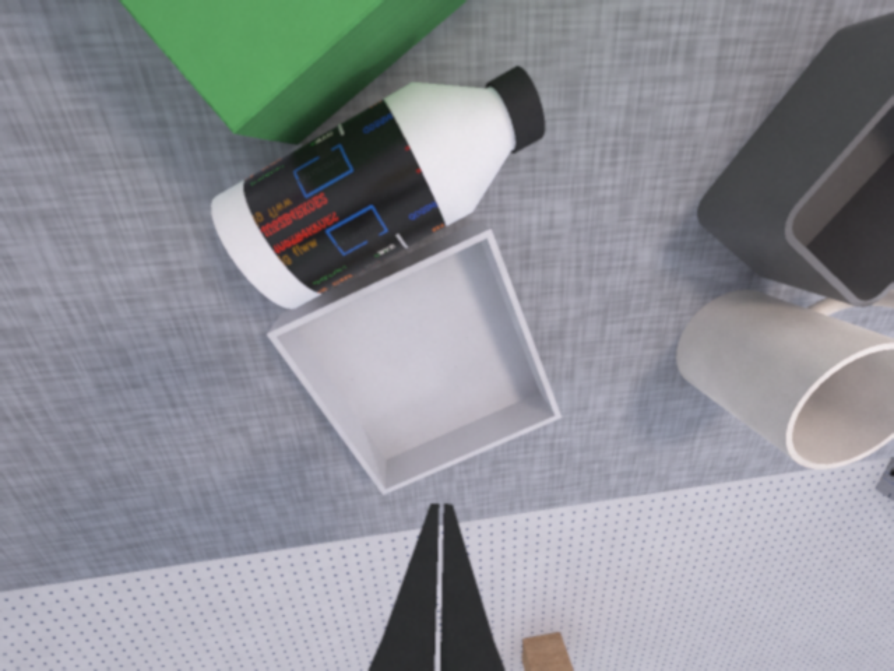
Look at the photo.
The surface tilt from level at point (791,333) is 90°.
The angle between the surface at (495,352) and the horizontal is 0°.
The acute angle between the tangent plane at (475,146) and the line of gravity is 59°.
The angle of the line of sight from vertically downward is 25°.
